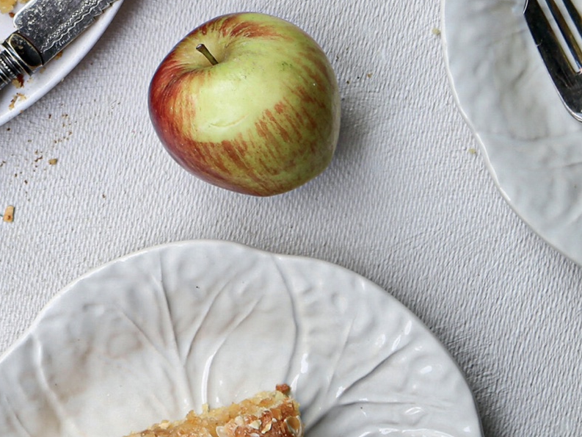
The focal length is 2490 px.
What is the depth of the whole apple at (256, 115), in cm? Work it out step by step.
Edges: (149, 103), (340, 103)
Real span: about 7.2 cm
Apparent span = 340 - 149 = 191 px
Distance from the camera = focal length * real span / apparent span = 2490 * 7.2 / 191 = 93.9 cm
